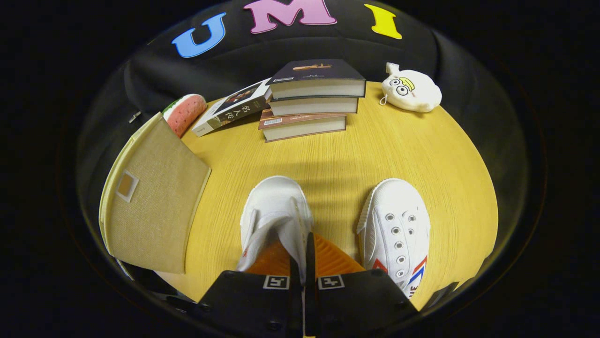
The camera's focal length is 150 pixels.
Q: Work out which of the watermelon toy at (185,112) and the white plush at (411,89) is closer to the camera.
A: The white plush.
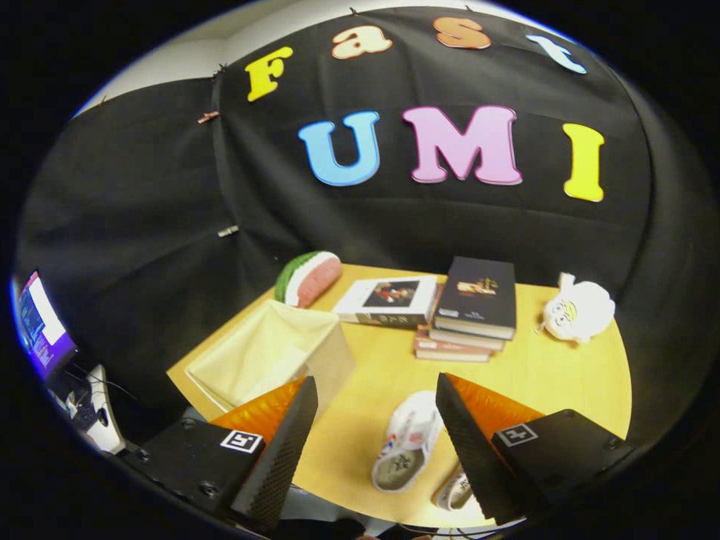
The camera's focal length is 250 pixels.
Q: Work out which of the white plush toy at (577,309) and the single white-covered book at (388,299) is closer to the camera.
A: The white plush toy.
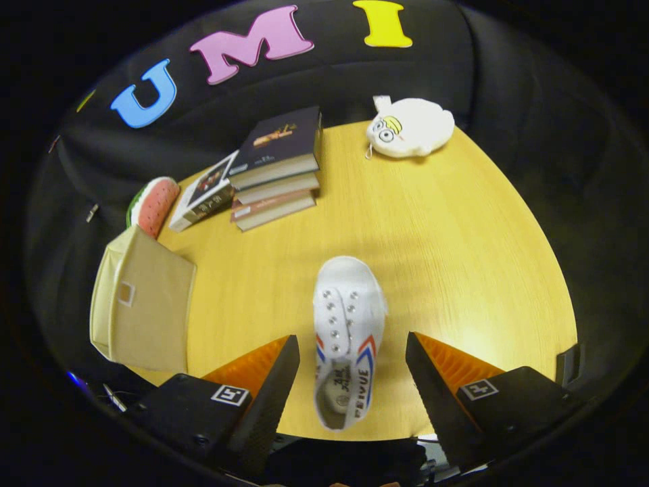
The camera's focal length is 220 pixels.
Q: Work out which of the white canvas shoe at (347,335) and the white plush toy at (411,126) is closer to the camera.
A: The white canvas shoe.
